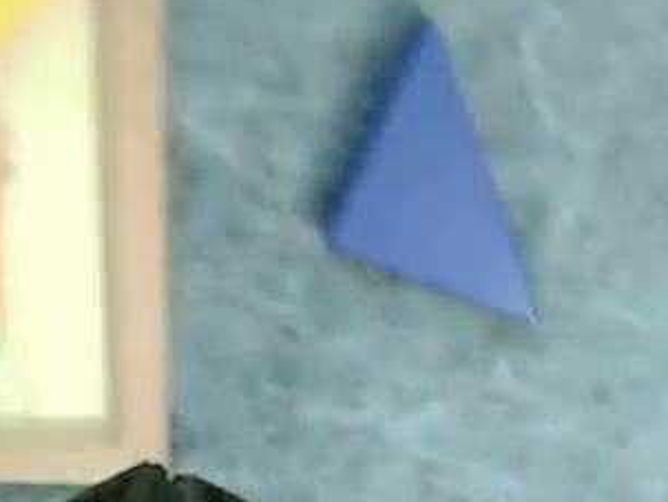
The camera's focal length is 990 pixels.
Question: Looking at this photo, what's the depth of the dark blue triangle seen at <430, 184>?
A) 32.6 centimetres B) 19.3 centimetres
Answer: B

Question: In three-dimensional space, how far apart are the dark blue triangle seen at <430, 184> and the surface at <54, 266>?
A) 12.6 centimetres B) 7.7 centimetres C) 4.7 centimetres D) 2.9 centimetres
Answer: B

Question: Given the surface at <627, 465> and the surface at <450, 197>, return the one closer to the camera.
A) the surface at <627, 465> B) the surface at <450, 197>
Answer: B

